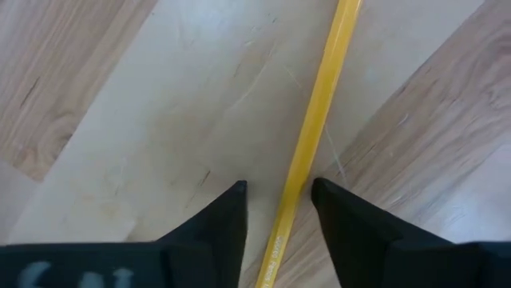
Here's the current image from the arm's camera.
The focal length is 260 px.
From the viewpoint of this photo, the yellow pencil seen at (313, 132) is 10.1 cm away.
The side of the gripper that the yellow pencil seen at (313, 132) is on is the right.
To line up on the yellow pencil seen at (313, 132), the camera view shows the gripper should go up.
